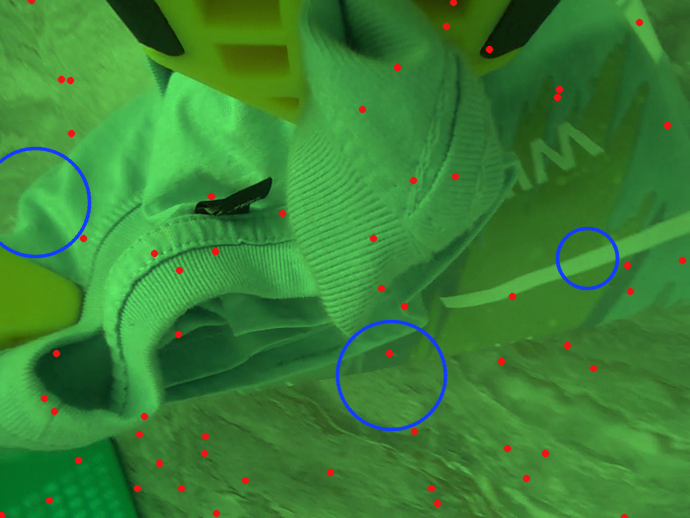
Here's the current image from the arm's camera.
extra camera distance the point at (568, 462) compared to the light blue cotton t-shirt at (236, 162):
2 inches.
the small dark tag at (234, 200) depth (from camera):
4 inches.
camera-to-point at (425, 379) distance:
7 inches.
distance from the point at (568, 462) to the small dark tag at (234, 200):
6 inches.
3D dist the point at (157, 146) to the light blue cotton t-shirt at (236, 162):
1 inch.
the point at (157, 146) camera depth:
5 inches.
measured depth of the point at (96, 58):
11 inches.
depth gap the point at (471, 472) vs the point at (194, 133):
3 inches.
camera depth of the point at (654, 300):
5 inches.
